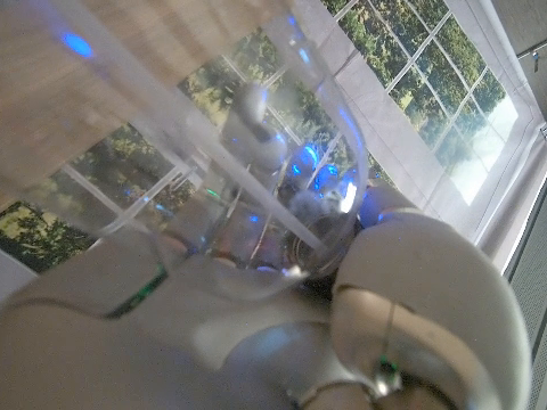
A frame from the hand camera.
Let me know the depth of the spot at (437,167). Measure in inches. 25.2 inches.
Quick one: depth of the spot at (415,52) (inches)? 25.7 inches.
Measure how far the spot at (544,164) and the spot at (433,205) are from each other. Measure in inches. 20.8 inches.
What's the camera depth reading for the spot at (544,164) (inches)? 29.8 inches.
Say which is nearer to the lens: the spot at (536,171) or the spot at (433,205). The spot at (433,205).
